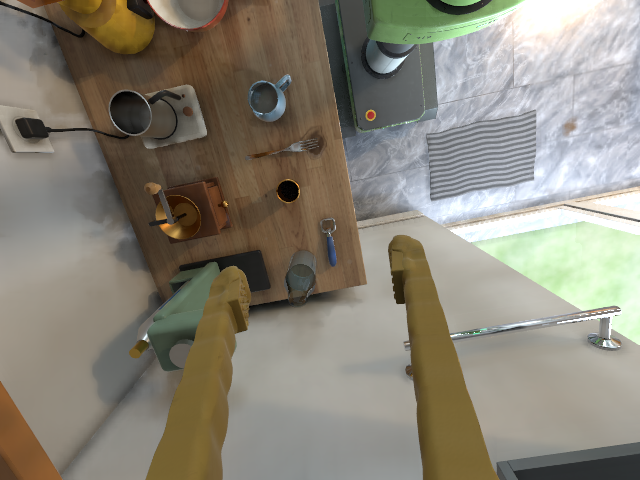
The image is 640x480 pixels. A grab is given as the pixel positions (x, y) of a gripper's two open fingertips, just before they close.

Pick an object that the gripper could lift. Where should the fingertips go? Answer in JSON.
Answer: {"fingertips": [[271, 81], [275, 121]]}

